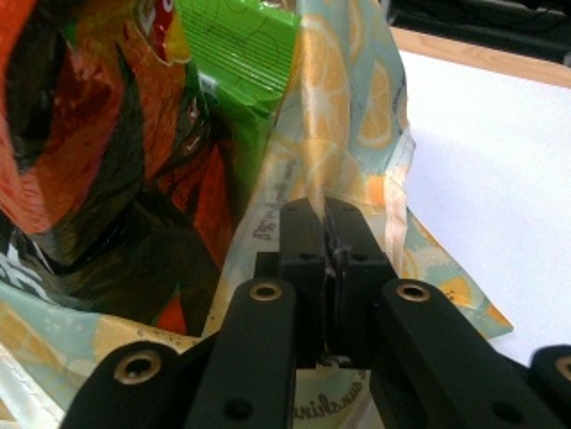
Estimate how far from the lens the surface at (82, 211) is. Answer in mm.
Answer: 86 millimeters
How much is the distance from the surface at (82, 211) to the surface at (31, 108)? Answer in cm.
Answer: 2.8 centimeters
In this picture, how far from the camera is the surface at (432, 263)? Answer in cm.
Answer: 21.1 centimeters
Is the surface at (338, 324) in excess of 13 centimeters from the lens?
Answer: no
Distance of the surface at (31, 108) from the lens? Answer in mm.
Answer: 64 millimeters
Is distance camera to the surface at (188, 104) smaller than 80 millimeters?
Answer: no
